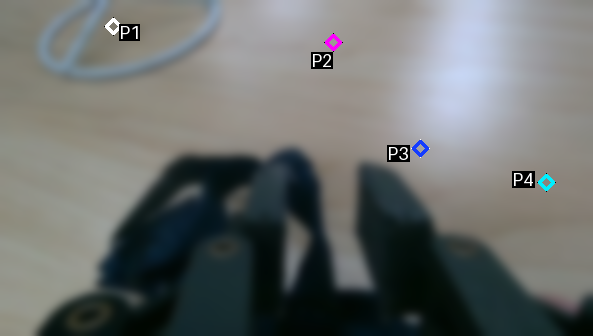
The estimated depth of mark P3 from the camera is 0.174 m.
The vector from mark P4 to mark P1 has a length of 0.311 m.
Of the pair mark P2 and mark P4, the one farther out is mark P2.
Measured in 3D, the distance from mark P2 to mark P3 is 0.107 m.
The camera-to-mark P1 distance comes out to 0.280 m.
